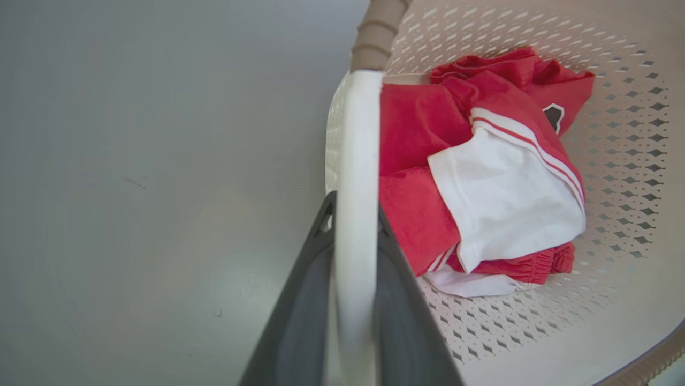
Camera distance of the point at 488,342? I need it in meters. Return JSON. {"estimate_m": 0.172}
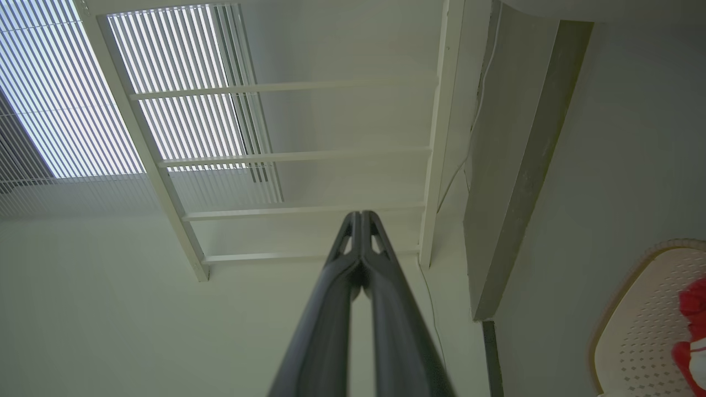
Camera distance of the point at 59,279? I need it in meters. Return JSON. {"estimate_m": 1.034}
